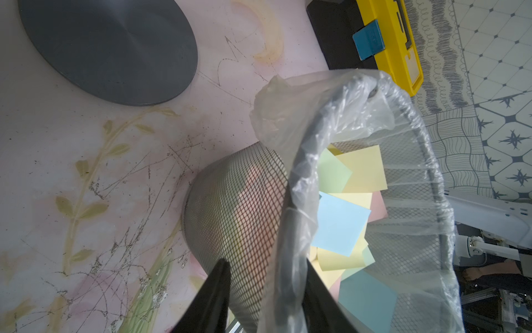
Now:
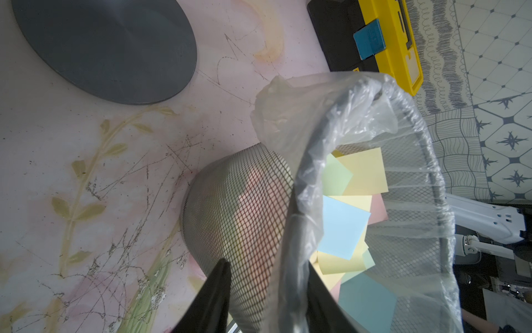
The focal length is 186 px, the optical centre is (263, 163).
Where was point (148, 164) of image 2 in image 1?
[149, 164]
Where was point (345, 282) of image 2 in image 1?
[345, 279]
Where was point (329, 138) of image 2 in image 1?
[322, 133]
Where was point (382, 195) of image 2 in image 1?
[382, 192]
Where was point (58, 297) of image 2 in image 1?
[61, 295]
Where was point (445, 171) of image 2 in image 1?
[448, 171]
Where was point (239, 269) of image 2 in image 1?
[239, 262]
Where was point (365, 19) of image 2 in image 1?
[363, 19]
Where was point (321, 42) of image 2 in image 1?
[321, 44]
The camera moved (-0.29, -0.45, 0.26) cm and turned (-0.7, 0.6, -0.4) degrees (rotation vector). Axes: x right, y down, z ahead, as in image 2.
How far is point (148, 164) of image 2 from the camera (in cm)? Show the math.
In image 1: (149, 164)
Lens distortion: small
Corrected for the turn = (149, 164) rotated by (0.7, -0.6, 0.4) degrees = (146, 161)
Disparity in y = 161 - 164 = -3 px, too small to triangulate
Depth ≈ 27.0 cm
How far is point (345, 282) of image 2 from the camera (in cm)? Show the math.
In image 1: (345, 279)
Lens distortion: small, but non-square pixels can throw off triangulation
Depth ≈ 21.3 cm
